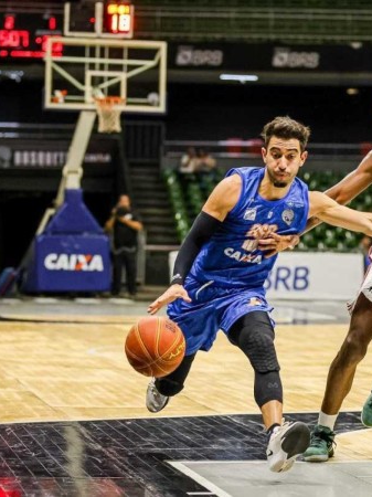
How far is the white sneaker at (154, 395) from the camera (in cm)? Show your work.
Edges: (154, 378), (154, 413)
Physical size across the view ~ 21.8 cm
Apparent size = 413 - 378 = 35 px
Focal length ~ 1190 px
Depth = focal length * physical size / apparent size = 1190 * 21.8 / 35 = 741.2 cm
